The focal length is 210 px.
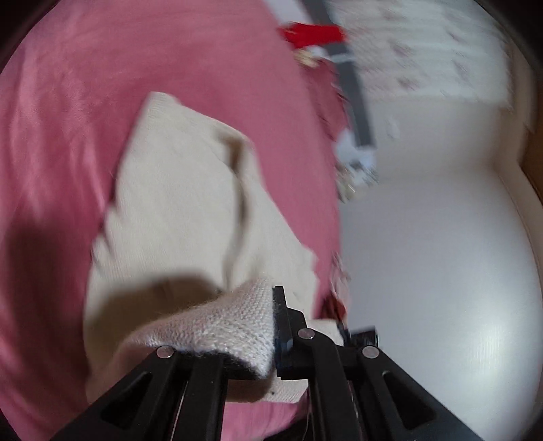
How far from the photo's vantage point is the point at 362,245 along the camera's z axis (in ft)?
6.282

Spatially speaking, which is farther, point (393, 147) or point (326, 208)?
point (393, 147)

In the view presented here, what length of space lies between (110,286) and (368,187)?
100.27 inches

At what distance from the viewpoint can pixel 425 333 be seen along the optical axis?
120.7cm

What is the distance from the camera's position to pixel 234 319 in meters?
0.086

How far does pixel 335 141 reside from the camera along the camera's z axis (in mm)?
1568

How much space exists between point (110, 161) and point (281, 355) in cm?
16.4

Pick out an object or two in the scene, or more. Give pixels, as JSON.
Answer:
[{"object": "pink blanket", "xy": [61, 136]}, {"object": "cream knitted sweater", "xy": [183, 204]}]

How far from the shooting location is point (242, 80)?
1.031ft

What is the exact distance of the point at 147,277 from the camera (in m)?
0.131

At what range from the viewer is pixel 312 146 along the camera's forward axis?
79.8cm

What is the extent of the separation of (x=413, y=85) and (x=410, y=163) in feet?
3.123

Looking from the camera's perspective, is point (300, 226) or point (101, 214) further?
point (300, 226)

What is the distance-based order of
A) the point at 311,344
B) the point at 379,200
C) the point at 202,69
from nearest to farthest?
the point at 311,344, the point at 202,69, the point at 379,200

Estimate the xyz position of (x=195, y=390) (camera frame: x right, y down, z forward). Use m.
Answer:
(-0.022, 0.047, 0.049)

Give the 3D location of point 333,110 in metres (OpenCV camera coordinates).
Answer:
(0.520, -1.006, 1.384)

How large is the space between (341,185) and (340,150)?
0.393 metres

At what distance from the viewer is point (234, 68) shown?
0.290 meters
